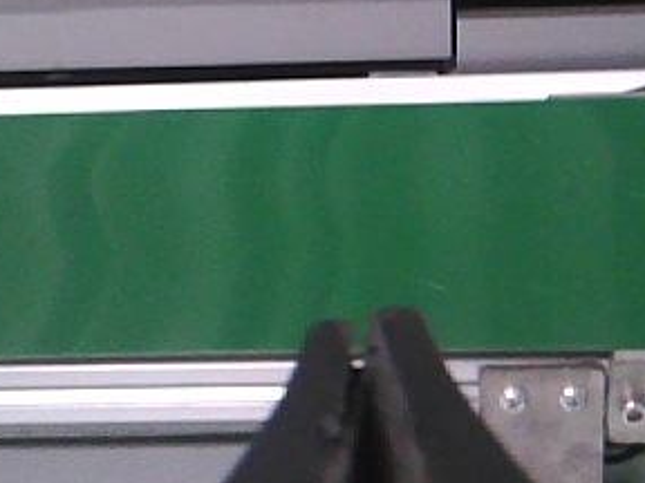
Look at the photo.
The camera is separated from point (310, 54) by 61.6cm.
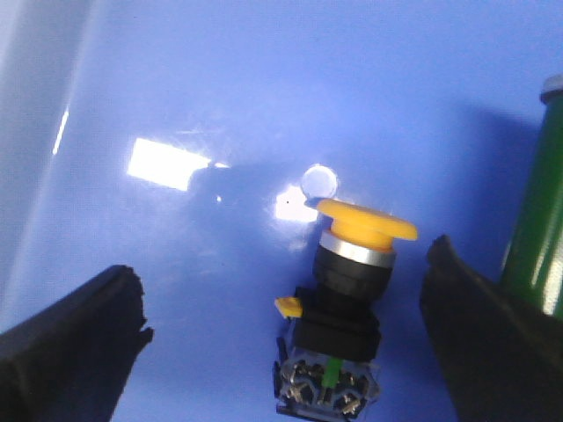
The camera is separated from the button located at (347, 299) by 15.7cm.
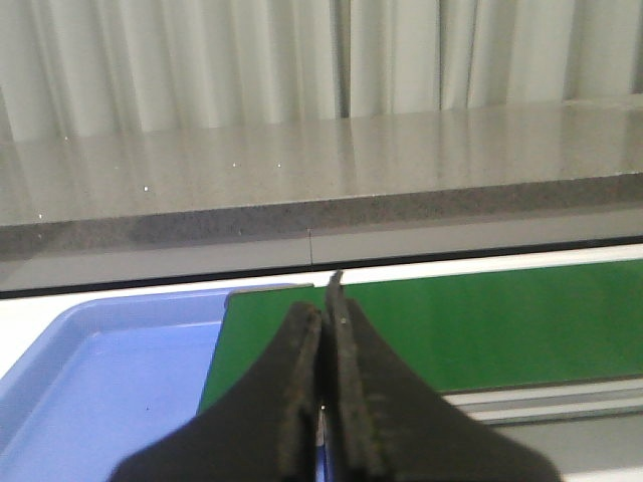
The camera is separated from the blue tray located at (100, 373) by 45.7cm.
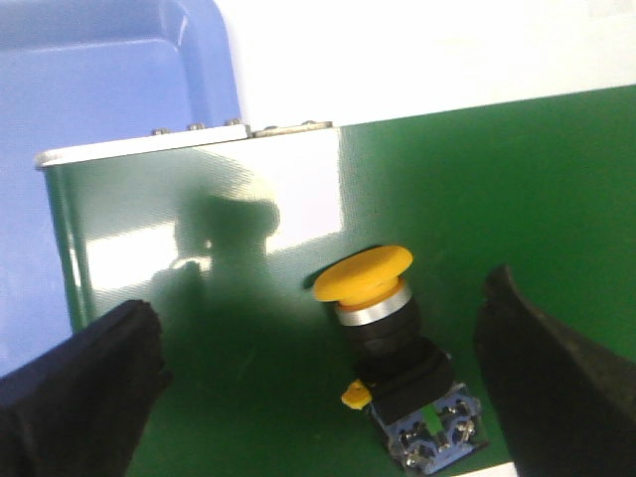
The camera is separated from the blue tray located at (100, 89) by 24.7cm.
